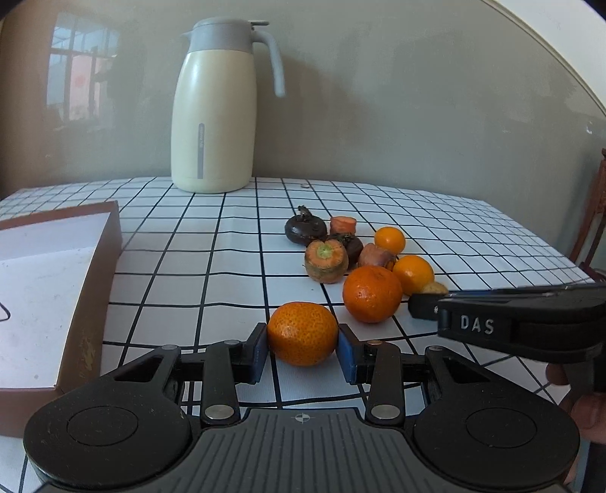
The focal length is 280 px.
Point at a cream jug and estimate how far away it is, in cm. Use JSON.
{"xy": [212, 114], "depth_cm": 34.2}
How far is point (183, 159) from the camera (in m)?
0.372
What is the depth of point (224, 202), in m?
0.381
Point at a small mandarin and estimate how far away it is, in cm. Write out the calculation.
Location: (302, 334)
Endpoints: (302, 302), (302, 366)
Apparent size = 366 - 302 = 64 px
Physical size: about 3.3 cm
Distance = focal length * physical size / apparent size = 280 * 3.3 / 64 = 14.4 cm
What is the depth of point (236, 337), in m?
0.176
